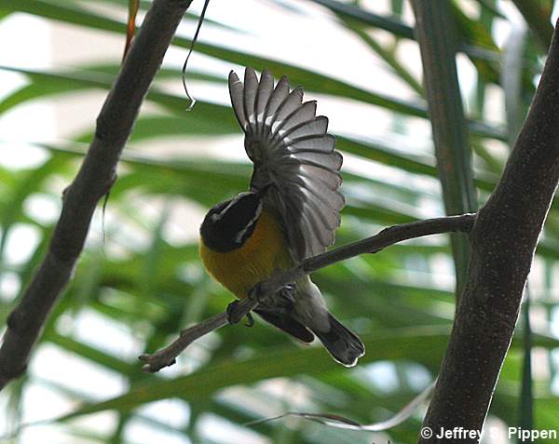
I'd like the real length of the bird, please.
1. 22.5 cm
2. 37.5 cm
3. 13.5 cm
4. 62.5 cm
3
Hey, how wide's the bird?
1. 3.3 cm
2. 6.9 cm
3. 14.3 cm
2
what is distance of the bird to the camera
1. 39.7 cm
2. 72.5 cm
2
